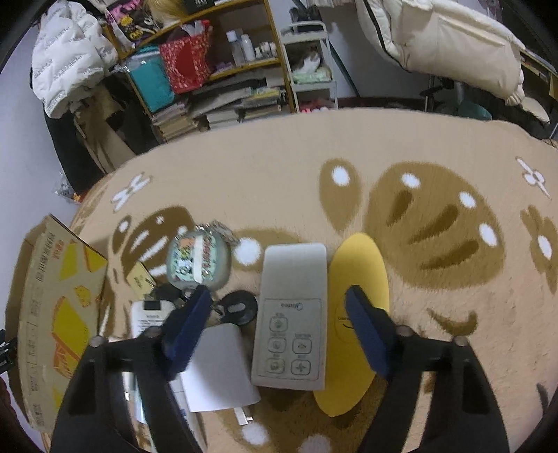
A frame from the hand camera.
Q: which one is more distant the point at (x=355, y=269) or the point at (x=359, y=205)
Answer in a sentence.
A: It's the point at (x=359, y=205).
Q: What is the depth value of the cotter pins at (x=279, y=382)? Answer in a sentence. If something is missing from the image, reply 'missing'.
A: missing
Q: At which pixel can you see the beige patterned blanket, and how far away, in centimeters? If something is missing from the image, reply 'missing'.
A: (x=265, y=174), 24.4 centimeters
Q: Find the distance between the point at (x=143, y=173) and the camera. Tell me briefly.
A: 33.3 centimeters, roughly.
